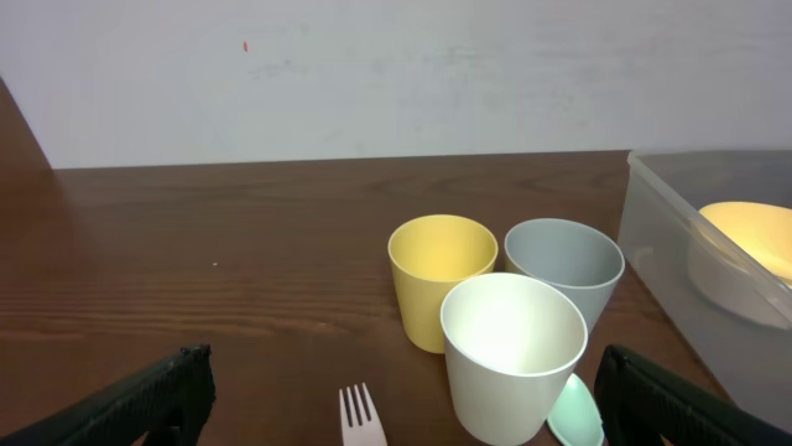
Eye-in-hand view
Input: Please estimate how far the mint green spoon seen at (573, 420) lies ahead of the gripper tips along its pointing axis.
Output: 9.5 cm
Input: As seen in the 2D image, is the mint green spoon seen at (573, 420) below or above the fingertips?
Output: below
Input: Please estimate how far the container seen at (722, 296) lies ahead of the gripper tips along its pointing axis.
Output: 13.4 cm
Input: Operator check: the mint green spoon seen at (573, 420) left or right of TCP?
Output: right
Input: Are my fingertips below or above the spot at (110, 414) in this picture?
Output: above
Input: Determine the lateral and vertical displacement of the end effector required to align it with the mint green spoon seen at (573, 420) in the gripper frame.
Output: 10.9 cm to the right; 14.3 cm down
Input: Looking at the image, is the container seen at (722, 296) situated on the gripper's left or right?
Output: right
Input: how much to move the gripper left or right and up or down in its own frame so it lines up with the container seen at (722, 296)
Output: 20.4 cm to the right; 7.8 cm down
